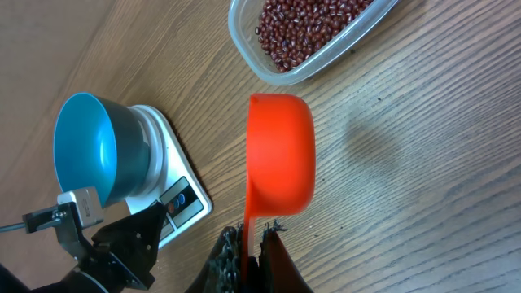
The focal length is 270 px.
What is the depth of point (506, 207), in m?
0.216
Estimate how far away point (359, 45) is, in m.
0.272
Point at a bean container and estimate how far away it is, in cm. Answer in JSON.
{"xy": [269, 73], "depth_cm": 24.6}
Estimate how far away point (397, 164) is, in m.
0.256
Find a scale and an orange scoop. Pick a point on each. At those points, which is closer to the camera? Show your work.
Scale: at (171, 187), depth ≈ 38.8 cm
Orange scoop: at (281, 130), depth ≈ 9.3 cm
Compare the depths: 9.3 < 38.8
Closer: orange scoop
